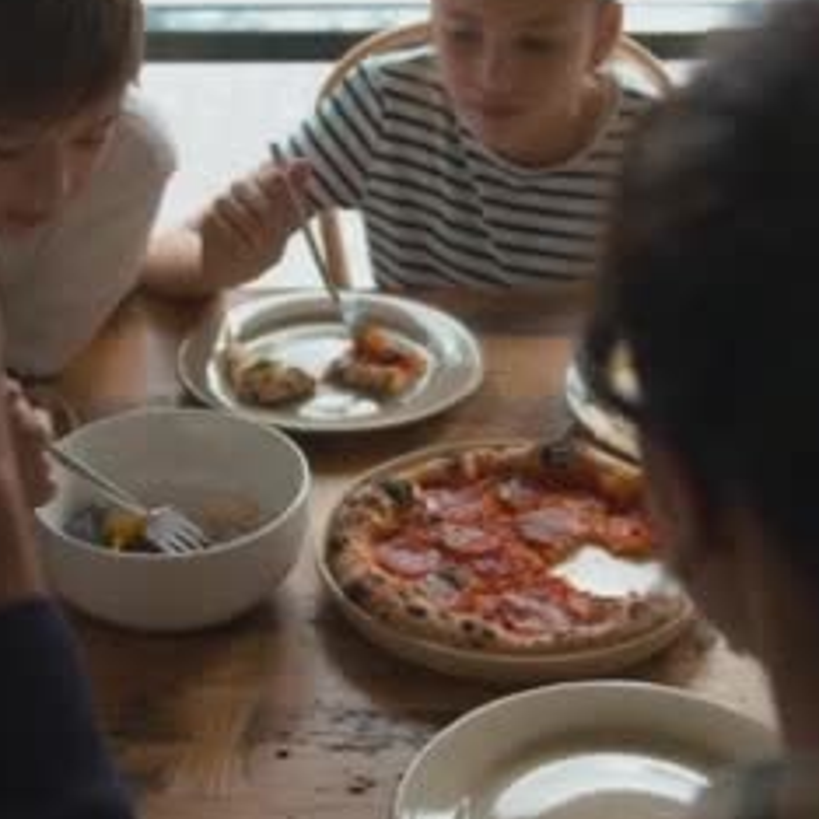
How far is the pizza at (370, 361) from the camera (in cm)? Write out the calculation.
Edges: (349, 340), (422, 380)
Physical size ≈ 7.3 cm
Apparent size = √((422 - 349)² + (380 - 340)²) = 83 px
Focal length ≈ 1740 px
Depth = focal length × physical size / apparent size = 1740 × 7.3 / 83 = 153.0 cm
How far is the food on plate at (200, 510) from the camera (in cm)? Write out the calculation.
Edges: (61, 528), (258, 518)
Physical size ≈ 13.7 cm
Apparent size = √((258 - 61)² + (528 - 518)²) = 197 px
Depth = focal length × physical size / apparent size = 1740 × 13.7 / 197 = 121.0 cm
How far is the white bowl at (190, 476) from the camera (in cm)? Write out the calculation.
Edges: (36, 517), (312, 517)
Physical size ≈ 19.3 cm
Apparent size = 312 - 36 = 276 px
Depth = focal length × physical size / apparent size = 1740 × 19.3 / 276 = 121.7 cm
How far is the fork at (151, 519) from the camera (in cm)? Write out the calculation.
Edges: (49, 453), (208, 543)
Physical size ≈ 12.4 cm
Apparent size = √((208 - 49)² + (543 - 453)²) = 183 px
Depth = focal length × physical size / apparent size = 1740 × 12.4 / 183 = 117.9 cm
